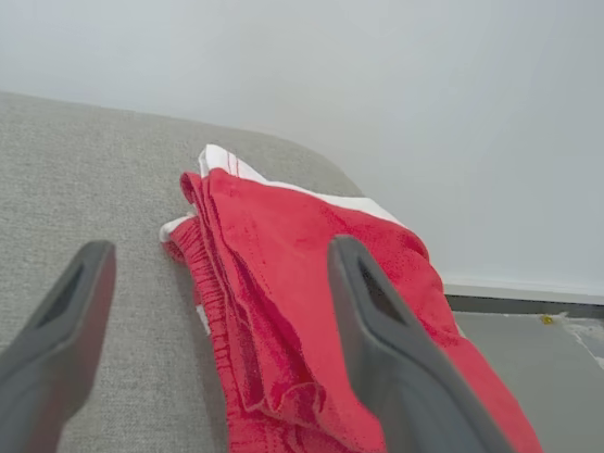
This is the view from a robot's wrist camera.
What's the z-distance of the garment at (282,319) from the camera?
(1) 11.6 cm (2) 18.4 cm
2
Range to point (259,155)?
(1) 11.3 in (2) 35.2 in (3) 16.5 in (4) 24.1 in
3
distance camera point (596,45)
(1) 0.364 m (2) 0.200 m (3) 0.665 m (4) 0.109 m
3
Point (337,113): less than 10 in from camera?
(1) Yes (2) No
2
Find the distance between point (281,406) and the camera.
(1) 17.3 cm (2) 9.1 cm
1
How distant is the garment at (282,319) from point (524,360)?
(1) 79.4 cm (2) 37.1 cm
1
